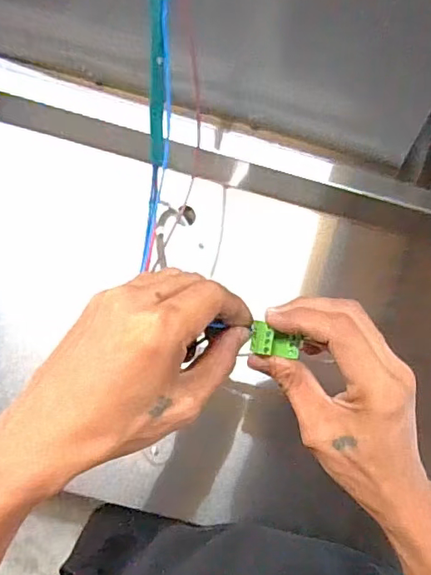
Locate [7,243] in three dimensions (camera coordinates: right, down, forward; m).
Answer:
(-0.537, -0.102, 1.521)

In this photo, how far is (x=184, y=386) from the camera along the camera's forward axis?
0.925ft

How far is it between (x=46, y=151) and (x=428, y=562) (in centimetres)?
147.0

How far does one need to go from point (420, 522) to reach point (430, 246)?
1.012ft

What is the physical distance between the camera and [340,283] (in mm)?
552

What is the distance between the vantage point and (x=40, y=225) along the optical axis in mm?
1555

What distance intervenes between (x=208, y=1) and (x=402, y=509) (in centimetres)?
40.3

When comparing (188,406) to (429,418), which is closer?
(188,406)

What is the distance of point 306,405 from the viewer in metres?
0.318

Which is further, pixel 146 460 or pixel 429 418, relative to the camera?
pixel 146 460

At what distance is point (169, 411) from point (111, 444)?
0.109 feet

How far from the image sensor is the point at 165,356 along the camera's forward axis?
0.263m

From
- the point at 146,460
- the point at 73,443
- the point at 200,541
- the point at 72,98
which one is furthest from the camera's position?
the point at 146,460

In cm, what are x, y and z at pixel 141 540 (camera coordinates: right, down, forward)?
(-7.9, 26.3, 53.1)

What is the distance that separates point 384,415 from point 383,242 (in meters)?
0.290

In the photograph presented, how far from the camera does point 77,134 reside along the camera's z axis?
53.7cm

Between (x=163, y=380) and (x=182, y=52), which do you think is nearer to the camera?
(x=163, y=380)

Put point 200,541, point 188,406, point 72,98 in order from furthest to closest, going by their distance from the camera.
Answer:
point 72,98, point 200,541, point 188,406

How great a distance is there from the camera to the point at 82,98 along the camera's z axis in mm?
514

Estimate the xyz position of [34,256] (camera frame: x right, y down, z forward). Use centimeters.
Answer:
(-48.0, -7.1, 155.0)

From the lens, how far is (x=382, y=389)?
28.7cm

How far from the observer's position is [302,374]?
12.82 inches

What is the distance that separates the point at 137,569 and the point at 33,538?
99.9 centimetres
